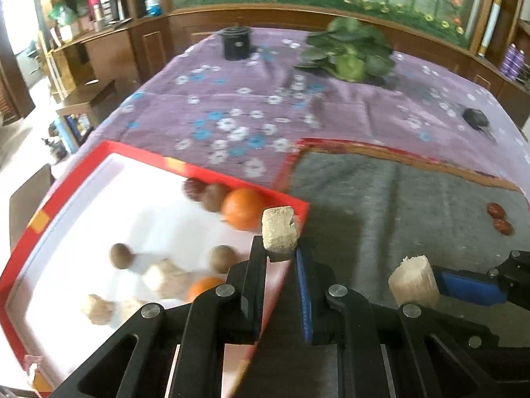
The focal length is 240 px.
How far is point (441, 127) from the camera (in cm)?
31.1
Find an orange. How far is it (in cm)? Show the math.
Position in the image: (243, 206)
Edges: (235, 228), (250, 188)
Size in the image = sqrt((250 - 235)**2 + (228 - 188)**2) = 43 px
Physical size ~ 3.3 cm
Distance = focal length * physical size / size in the image = 240 * 3.3 / 43 = 18.4 cm
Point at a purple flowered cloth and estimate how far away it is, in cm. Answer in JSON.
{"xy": [228, 117], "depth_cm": 31.4}
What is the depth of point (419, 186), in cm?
24.4
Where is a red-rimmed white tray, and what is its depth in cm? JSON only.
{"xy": [123, 194], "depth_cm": 22.1}
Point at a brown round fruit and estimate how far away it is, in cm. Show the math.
Position in the image: (213, 197)
Edges: (207, 209), (219, 183)
Size in the image = sqrt((219 - 207)**2 + (209 - 183)**2) = 29 px
Physical size ~ 2.5 cm
Distance = focal length * physical size / size in the image = 240 * 2.5 / 29 = 20.7 cm
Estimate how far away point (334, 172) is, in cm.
24.7
